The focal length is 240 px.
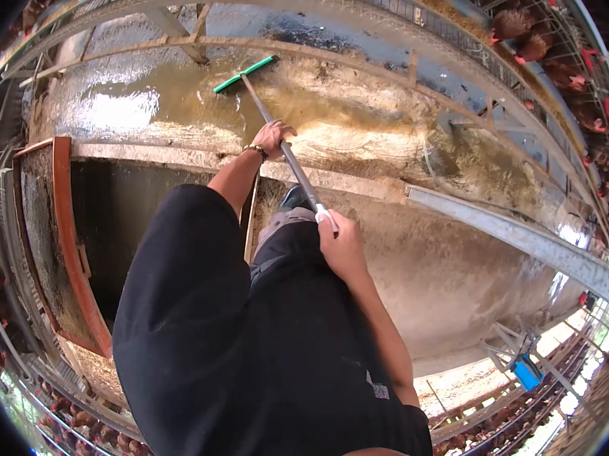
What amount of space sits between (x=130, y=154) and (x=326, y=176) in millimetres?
1012

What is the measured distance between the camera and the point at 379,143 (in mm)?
1261

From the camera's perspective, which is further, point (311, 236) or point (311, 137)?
point (311, 137)

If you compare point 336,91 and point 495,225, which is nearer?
point 495,225

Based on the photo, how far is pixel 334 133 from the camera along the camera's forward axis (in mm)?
1224

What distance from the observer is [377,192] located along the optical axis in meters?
1.120

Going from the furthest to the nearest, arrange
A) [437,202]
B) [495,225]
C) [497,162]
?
1. [497,162]
2. [437,202]
3. [495,225]

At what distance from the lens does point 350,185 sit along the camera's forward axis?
108.2 centimetres

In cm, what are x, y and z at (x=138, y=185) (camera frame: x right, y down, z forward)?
(-104.2, -25.4, 118.0)

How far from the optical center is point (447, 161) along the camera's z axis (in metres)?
1.309

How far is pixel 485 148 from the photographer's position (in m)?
1.344

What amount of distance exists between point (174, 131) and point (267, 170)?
644 mm

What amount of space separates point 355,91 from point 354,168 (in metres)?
0.458

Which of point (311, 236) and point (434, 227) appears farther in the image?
point (434, 227)

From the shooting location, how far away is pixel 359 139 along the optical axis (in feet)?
4.071

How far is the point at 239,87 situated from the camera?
1.061 metres

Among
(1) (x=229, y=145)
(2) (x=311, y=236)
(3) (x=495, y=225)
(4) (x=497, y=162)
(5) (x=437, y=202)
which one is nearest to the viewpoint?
(2) (x=311, y=236)

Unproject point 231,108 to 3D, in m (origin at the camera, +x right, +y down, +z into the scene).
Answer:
(-0.405, -0.658, 1.126)

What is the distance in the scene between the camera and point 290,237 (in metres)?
0.475

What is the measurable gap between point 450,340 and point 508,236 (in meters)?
1.897

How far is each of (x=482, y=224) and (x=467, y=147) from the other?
3.412ft

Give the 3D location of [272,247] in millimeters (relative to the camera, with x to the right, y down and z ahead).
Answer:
(-64, 39, 468)

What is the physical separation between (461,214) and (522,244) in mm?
301
